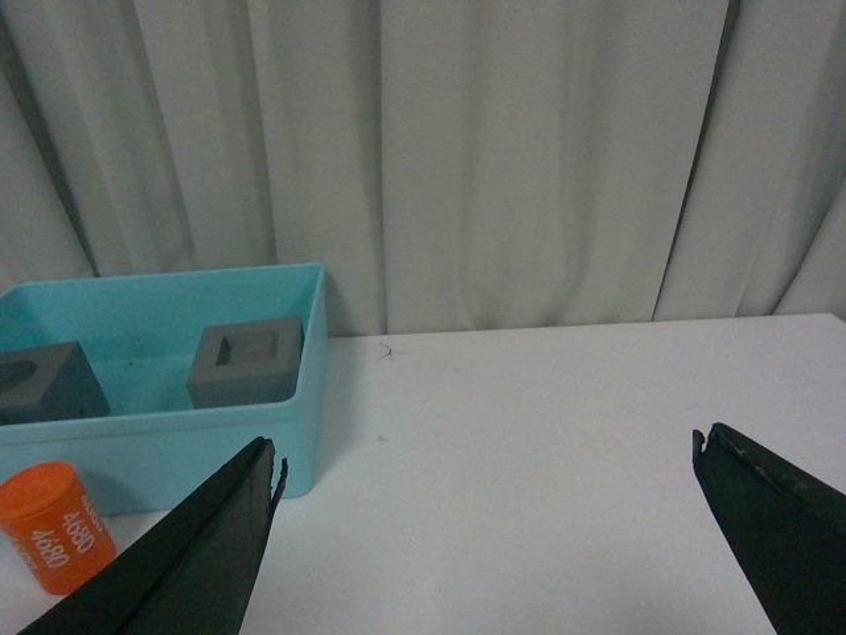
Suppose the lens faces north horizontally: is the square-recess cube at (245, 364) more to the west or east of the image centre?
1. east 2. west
2
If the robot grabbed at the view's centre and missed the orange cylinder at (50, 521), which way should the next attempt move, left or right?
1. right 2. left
2
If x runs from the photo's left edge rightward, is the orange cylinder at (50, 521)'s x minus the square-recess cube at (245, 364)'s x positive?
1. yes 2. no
2
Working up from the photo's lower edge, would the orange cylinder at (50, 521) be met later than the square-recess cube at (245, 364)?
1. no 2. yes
1
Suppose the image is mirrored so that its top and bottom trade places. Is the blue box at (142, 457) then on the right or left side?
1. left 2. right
1
